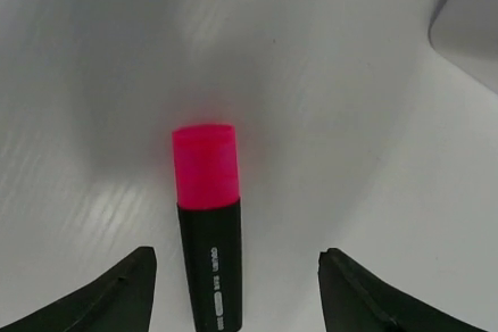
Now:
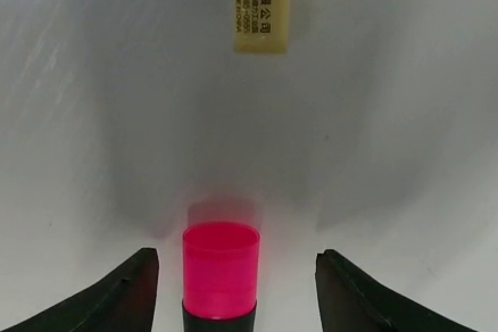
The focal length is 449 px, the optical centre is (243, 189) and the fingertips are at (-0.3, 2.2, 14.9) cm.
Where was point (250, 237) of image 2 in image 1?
[226, 128]
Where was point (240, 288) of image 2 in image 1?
[225, 175]
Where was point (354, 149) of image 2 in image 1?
[297, 50]
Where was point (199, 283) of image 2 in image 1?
[189, 175]
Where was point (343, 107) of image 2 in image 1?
[283, 12]
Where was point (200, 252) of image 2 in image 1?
[186, 140]
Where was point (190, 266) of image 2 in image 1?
[180, 159]
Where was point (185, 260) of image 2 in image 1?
[175, 153]
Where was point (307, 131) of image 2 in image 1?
[258, 35]
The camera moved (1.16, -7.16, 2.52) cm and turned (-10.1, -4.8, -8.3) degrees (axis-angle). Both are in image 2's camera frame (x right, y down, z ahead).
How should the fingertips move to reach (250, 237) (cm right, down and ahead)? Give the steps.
In image 1: (226, 128)
Lens distortion: small
With the camera's turn undone = (226, 128) rotated by (10.1, 4.8, 8.3) degrees = (279, 45)
Disparity in y = 45 - 237 = -192 px
Pixels from centre = 45 - 189 = -144 px
Depth = (focal length * move down - pixels from centre * move ahead) / disparity = (449 * (-7.16) - (-144) * 2.52) / (-192) = (-3214.84 - (-362.88)) / (-192) = -2851.96 / (-192) = 14.9 cm
Right of the camera = (x - centre x) * depth / focal length = (250 - 243) * 14.9 / 449 = 0.2 cm
Down from the camera = (y - centre y) * depth / focal length = (237 - 189) * 14.9 / 449 = 1.6 cm
Offset = (right, down, depth) - fingertips = (0.2, 1.6, 14.9) - (-0.3, 2.2, 14.9) = (0.5, -0.6, 0.0) cm
Would the fingertips close on that exact spot? yes
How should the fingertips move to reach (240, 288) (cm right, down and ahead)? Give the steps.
In image 1: (225, 175)
Lens distortion: small
With the camera's turn undone = (225, 175) rotated by (10.1, 4.8, 8.3) degrees = (271, 95)
Disparity in y = 95 - 288 = -193 px
Pixels from centre = 95 - 189 = -94 px
Depth = (focal length * move down - pixels from centre * move ahead) / disparity = (449 * (-7.16) - (-94) * 2.52) / (-193) = (-3214.84 - (-236.88)) / (-193) = -2977.96 / (-193) = 15.4 cm
Right of the camera = (x - centre x) * depth / focal length = (240 - 243) * 15.4 / 449 = -0.1 cm
Down from the camera = (y - centre y) * depth / focal length = (288 - 189) * 15.4 / 449 = 3.4 cm
Offset = (right, down, depth) - fingertips = (-0.1, 3.4, 15.4) - (-0.3, 2.2, 14.9) = (0.2, 1.2, 0.5) cm
Would the fingertips close on that exact spot? maybe
